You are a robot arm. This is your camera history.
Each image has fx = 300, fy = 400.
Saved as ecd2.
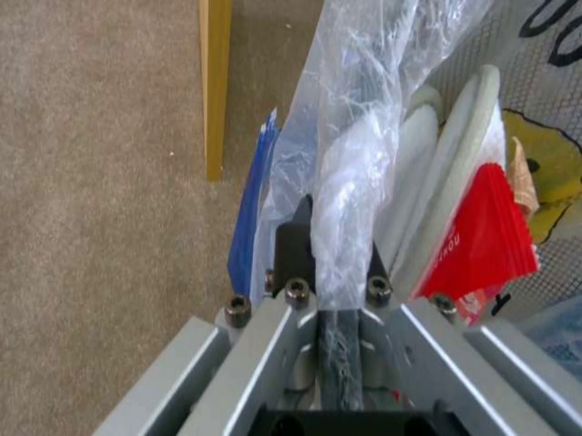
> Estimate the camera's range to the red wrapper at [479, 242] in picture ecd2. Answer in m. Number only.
0.139
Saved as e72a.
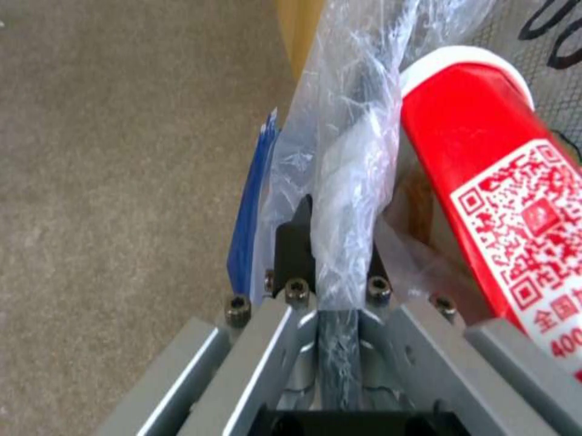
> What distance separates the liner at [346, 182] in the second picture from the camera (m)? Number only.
0.105
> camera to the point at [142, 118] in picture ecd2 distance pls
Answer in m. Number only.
0.538
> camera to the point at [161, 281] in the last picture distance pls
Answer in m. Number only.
0.402
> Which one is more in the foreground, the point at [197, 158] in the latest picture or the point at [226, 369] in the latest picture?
point at [226, 369] in the latest picture
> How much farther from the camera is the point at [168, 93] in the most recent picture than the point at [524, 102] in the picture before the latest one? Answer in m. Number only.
0.338
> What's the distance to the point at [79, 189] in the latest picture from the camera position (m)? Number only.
0.429
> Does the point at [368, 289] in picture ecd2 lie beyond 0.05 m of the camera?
yes
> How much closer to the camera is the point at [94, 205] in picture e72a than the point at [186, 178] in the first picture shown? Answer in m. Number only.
0.088
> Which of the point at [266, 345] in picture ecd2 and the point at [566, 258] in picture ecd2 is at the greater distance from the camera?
point at [566, 258] in picture ecd2
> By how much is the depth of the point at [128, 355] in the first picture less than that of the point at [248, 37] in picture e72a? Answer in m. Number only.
0.178
